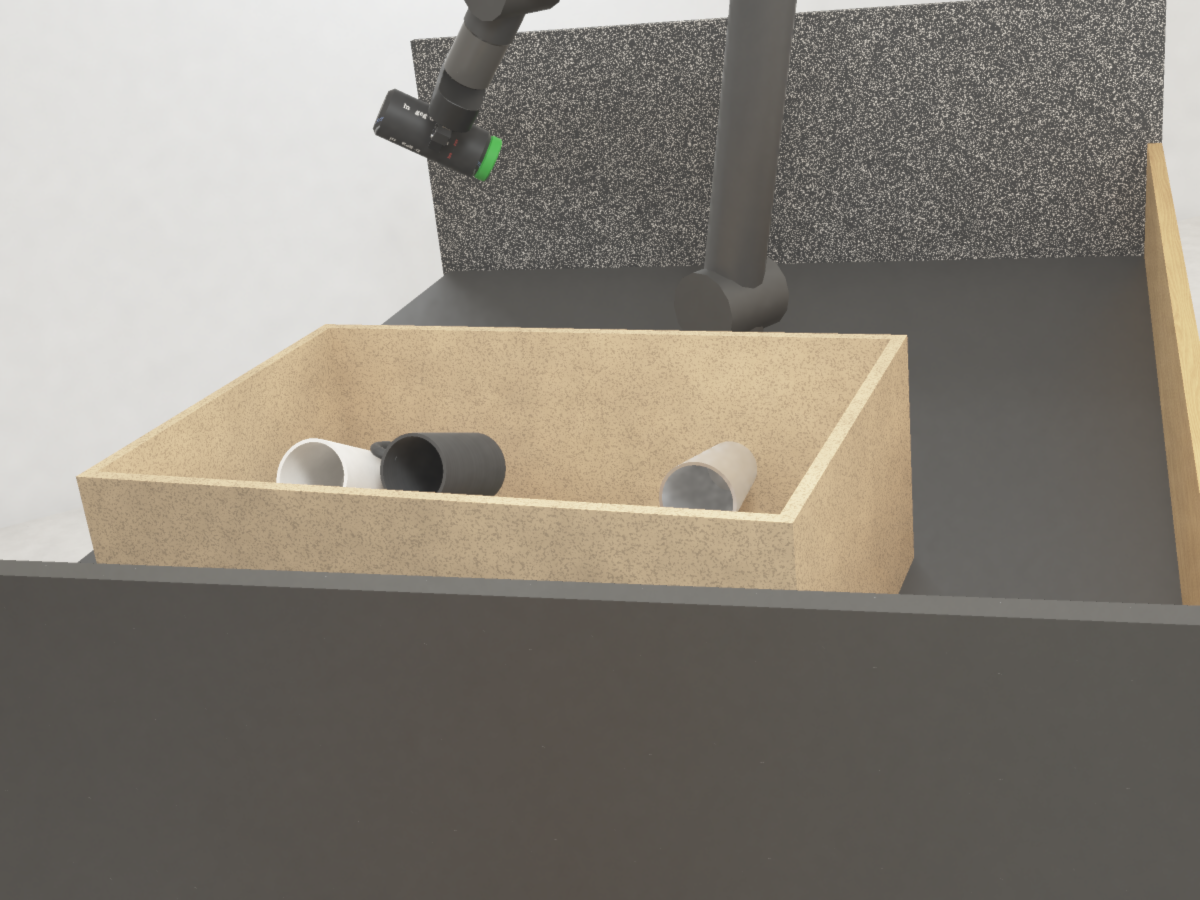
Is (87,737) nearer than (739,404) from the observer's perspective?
Yes

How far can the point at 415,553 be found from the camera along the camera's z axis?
1188 mm

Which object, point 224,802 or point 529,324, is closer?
point 224,802

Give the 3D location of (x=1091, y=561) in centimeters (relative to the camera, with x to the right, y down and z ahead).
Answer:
(44.9, 10.2, 144.0)

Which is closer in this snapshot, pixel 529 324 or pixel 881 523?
pixel 881 523

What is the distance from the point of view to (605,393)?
1.523 meters

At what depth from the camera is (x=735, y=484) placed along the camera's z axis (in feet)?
4.480

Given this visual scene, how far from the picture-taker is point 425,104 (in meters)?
1.946

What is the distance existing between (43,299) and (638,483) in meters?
2.494

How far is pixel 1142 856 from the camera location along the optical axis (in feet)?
2.649

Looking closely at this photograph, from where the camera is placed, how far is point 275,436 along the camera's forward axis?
152.8 centimetres

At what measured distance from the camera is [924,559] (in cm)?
147.8

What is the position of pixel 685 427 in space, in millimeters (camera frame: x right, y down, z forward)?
(82, -21, 1505)

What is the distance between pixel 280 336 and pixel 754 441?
8.586 ft

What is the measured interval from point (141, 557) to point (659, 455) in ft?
1.641

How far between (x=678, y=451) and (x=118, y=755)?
683 mm

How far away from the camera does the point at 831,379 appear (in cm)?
143.2
